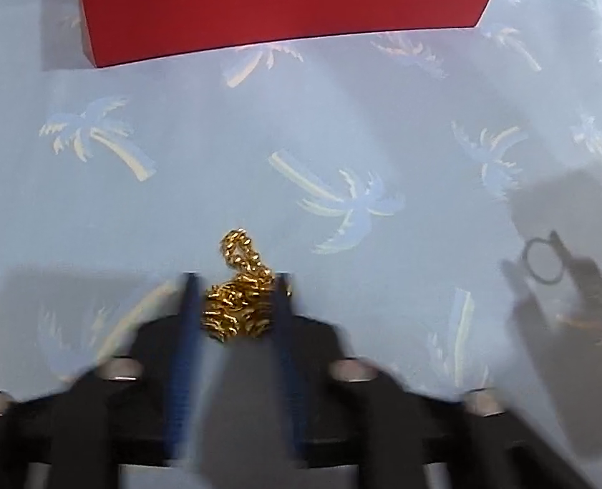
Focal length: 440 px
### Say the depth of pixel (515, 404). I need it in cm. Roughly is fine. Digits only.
13

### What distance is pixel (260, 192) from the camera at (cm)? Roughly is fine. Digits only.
16

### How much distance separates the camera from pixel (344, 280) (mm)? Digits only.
143

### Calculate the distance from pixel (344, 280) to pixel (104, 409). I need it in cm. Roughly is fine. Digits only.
9

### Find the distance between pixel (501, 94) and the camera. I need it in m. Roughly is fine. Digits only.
0.22

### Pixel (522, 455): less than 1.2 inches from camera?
No.

